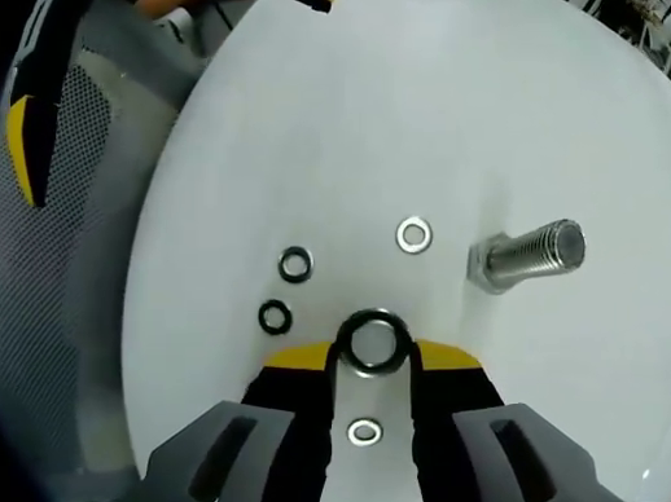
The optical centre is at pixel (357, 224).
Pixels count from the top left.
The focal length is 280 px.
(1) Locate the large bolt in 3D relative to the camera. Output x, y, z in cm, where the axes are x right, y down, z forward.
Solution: (6.2, 1.7, 10.9)
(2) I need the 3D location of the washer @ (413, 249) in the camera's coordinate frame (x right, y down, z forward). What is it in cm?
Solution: (2.7, 1.3, 14.0)
